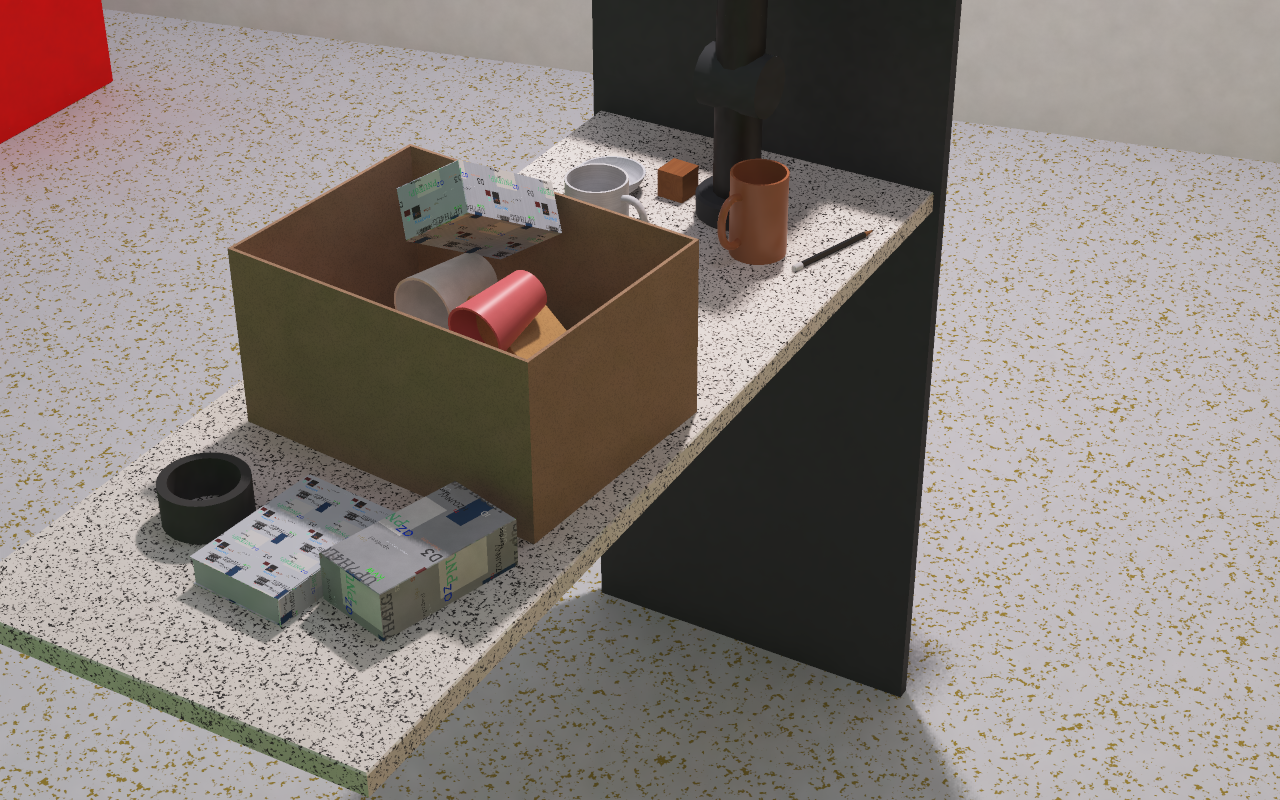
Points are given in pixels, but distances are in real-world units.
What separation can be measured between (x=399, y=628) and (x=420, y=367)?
0.274 meters

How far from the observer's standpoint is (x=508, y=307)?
228.0 cm

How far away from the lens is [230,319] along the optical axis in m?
4.328

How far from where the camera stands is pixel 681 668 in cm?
343.8

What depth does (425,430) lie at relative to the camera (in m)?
2.286

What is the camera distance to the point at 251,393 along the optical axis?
2432mm

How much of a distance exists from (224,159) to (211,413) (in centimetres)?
253.4

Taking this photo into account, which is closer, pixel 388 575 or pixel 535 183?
pixel 388 575

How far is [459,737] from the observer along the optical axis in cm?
330.7

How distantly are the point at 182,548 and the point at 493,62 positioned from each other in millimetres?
3222

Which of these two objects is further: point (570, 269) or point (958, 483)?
point (958, 483)

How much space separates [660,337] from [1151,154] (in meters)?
2.835

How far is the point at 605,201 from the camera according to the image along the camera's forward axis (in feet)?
8.965

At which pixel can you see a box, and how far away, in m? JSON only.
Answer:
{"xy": [478, 210], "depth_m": 2.305}

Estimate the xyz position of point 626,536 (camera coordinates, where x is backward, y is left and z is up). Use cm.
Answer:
(-350.8, 2.1, -21.7)

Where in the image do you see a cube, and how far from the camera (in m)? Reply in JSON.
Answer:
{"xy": [678, 180], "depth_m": 2.873}

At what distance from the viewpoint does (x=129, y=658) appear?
6.943 feet

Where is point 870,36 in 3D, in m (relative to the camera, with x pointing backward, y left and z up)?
(-2.845, -0.297, 0.468)

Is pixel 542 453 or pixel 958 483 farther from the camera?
pixel 958 483
